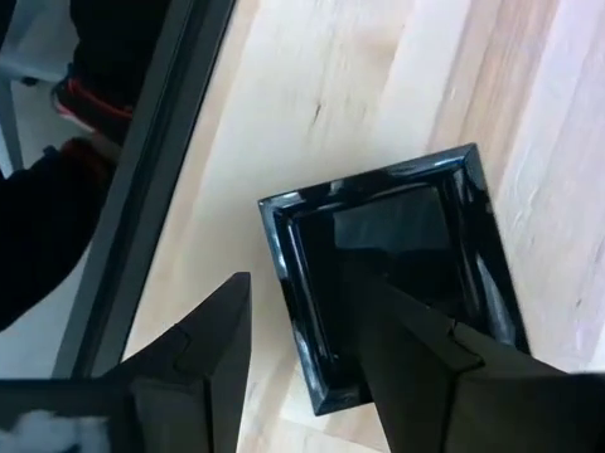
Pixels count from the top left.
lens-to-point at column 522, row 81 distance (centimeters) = 13
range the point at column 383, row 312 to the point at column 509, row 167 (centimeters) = 8
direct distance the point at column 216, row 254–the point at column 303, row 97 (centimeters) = 6
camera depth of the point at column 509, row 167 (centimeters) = 13
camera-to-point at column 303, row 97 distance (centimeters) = 13
